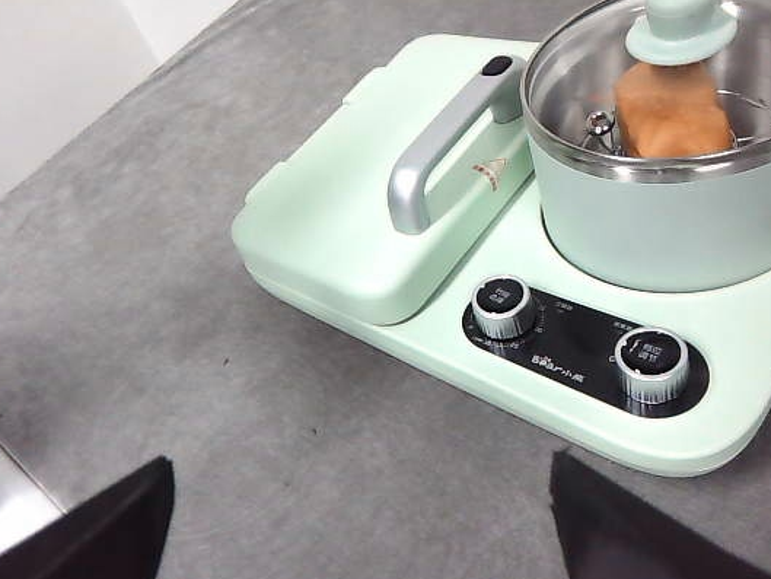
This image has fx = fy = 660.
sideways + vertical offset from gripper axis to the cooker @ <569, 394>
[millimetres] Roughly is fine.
Right 107 mm and down 88 mm
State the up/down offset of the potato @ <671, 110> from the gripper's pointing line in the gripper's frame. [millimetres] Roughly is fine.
Up 50 mm
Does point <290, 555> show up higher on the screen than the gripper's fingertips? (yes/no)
No
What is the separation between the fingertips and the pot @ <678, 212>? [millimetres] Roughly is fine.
254 mm
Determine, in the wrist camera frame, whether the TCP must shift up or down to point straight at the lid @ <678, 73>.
Up
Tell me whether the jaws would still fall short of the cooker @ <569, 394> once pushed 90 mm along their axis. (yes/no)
Yes
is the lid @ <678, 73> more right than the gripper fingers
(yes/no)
Yes
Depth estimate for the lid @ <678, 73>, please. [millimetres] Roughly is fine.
326 mm
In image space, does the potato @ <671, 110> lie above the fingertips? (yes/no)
Yes
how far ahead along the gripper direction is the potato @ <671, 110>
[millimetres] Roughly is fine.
236 mm
